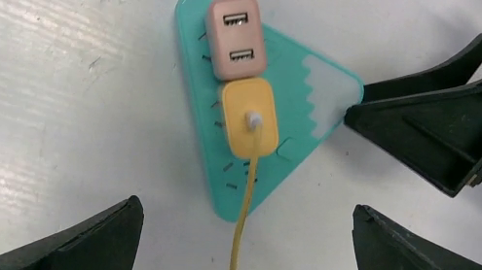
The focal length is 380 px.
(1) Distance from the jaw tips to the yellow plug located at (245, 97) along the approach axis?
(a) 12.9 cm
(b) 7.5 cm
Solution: (b)
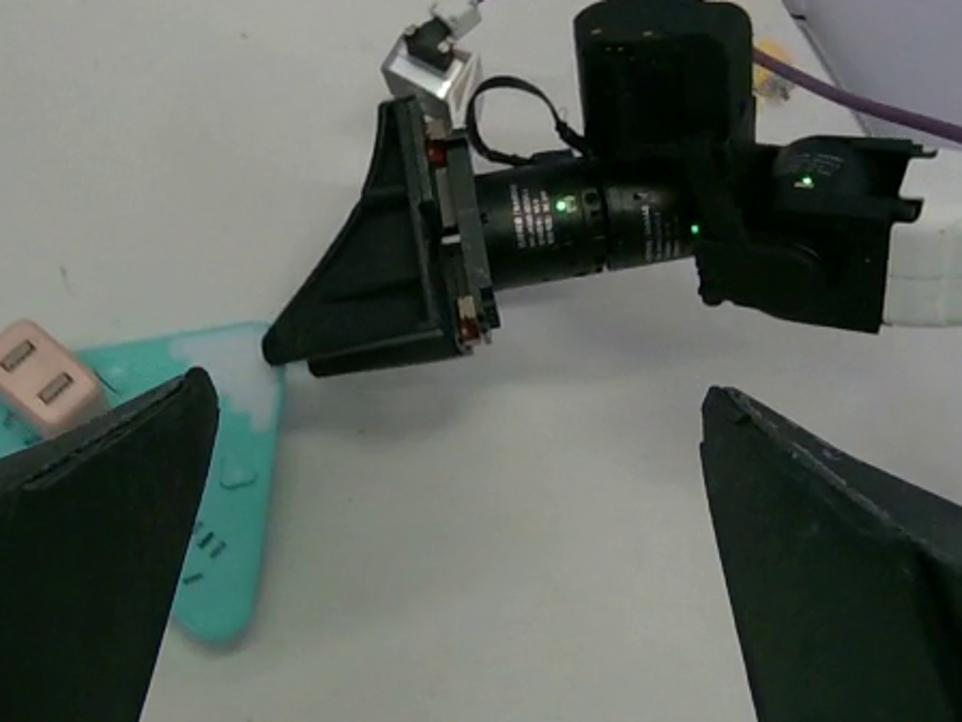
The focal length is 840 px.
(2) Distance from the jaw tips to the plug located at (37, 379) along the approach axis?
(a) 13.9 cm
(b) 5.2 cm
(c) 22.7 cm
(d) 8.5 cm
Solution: (d)
